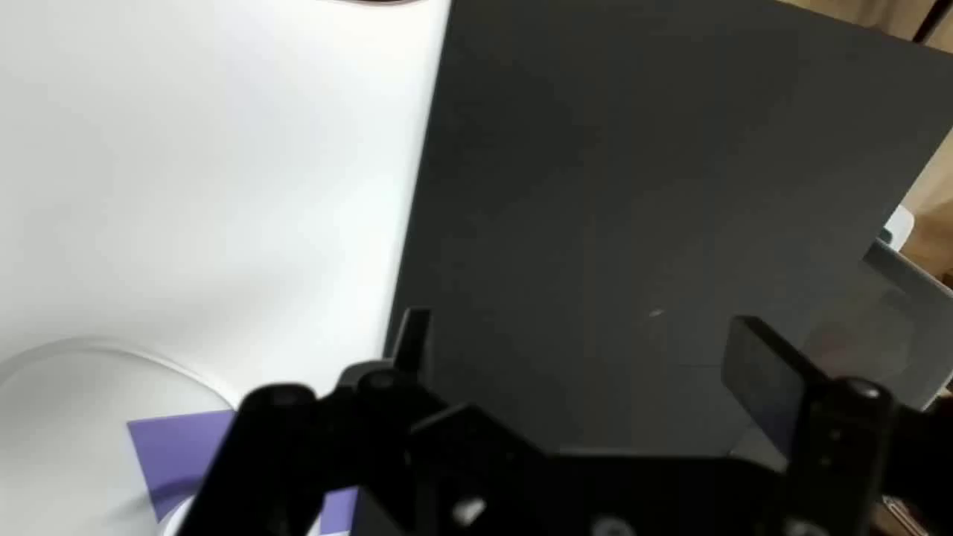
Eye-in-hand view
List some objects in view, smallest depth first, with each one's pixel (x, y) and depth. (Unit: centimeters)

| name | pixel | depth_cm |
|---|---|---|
| white plastic object | [10, 366] | 49.5 |
| purple paper | [174, 453] | 60.6 |

